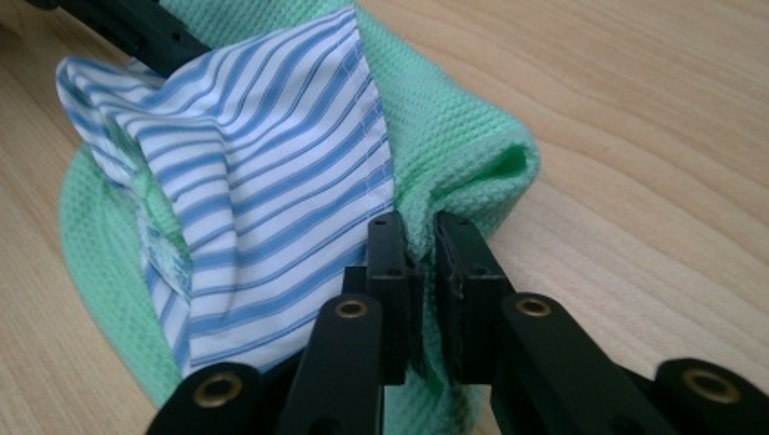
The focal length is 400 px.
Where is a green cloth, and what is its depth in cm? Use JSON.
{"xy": [465, 158], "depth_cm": 9.8}
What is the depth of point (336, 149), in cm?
11.7
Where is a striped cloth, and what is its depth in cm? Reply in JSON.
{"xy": [254, 135], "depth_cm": 13.0}
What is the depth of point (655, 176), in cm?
13.5
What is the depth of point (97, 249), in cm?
11.3
